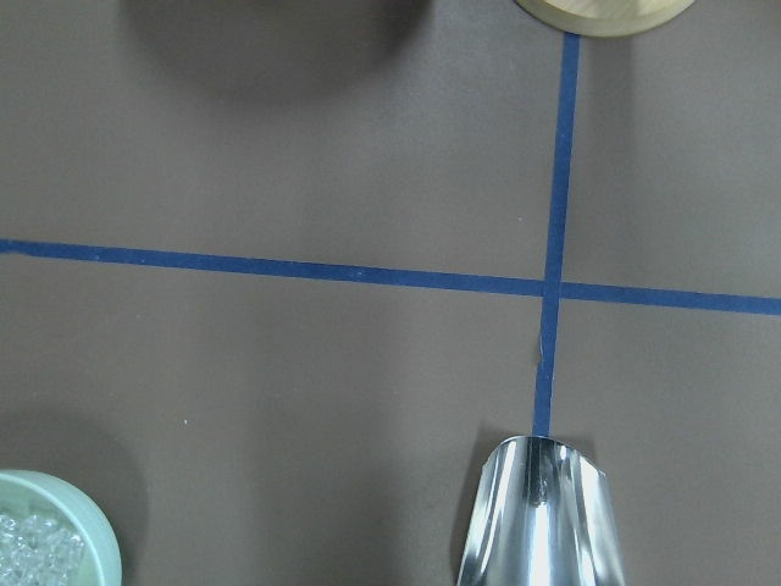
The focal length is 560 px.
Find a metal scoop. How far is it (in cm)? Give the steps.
Pixel: (541, 528)
Endpoints: (474, 510), (611, 510)
Apparent span = 611 − 474 = 137 px
Physical span ≈ 7.9 cm
Depth = focal length × physical span ÷ apparent span = 560 × 7.9 ÷ 137 = 32.3 cm
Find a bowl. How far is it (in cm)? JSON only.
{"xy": [101, 567], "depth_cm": 31.2}
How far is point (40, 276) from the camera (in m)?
0.365
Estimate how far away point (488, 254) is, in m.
0.347
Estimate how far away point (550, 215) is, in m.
0.346
